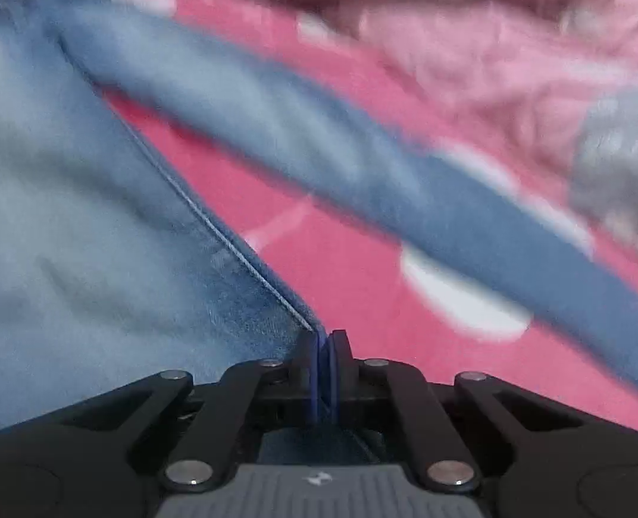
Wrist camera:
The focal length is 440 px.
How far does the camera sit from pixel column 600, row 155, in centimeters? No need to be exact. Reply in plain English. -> From the viewpoint of this photo, pixel column 600, row 155 is 41 centimetres away.
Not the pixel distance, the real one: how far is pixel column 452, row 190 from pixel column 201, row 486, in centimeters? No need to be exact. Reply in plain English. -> A straight line from pixel column 452, row 190 to pixel column 201, row 486 would be 34 centimetres long.
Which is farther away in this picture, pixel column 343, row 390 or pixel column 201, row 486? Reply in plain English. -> Of pixel column 343, row 390 and pixel column 201, row 486, the more remote from the camera is pixel column 343, row 390.
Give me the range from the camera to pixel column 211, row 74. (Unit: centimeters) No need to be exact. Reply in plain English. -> Measured from the camera, pixel column 211, row 74 is 37 centimetres away.
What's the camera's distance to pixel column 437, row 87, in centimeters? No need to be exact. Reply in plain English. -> Pixel column 437, row 87 is at a depth of 50 centimetres.
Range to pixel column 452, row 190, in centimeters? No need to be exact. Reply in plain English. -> From the viewpoint of this photo, pixel column 452, row 190 is 36 centimetres away.
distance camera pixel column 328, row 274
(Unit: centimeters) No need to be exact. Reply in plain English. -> The range from the camera to pixel column 328, row 274 is 25 centimetres.
